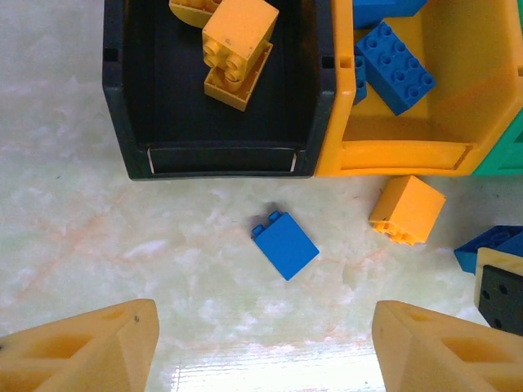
Pulling the orange bin at 467,42 toward the side edge of the photo it's farthest from: left or right?
[A] left
[B] right
A
After turning this image 90 degrees to the left, is the orange bin at 467,42 in the top or bottom half?
[A] bottom
[B] top
B
